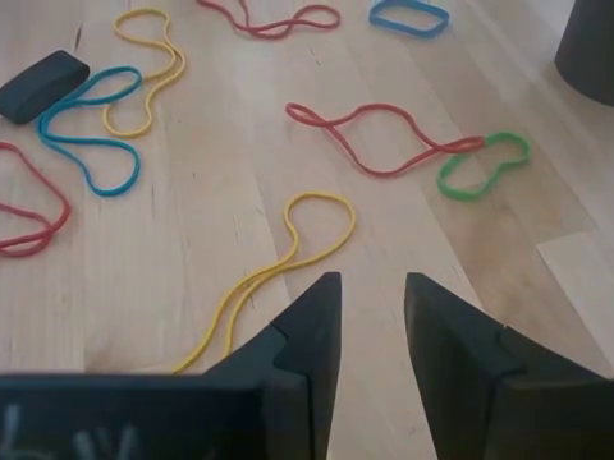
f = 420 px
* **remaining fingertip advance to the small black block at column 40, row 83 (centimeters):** 17.1
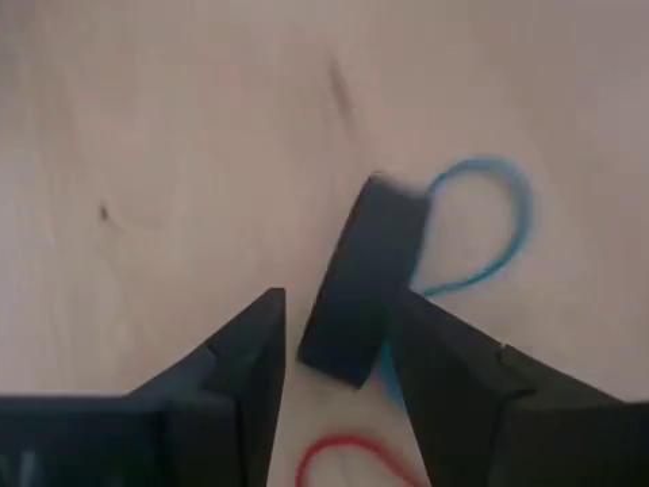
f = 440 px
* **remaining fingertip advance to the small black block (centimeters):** 1.2
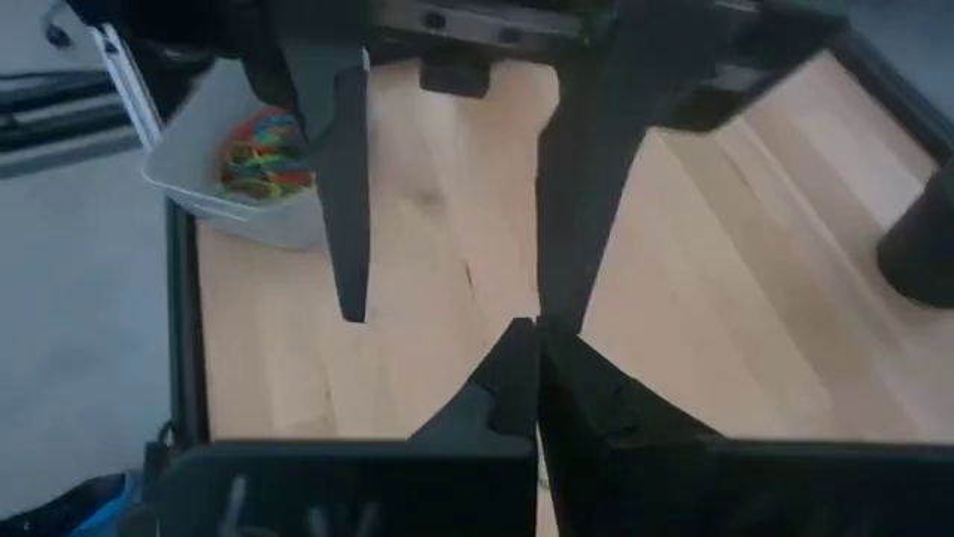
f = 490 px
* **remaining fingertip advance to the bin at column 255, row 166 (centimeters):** 34.9
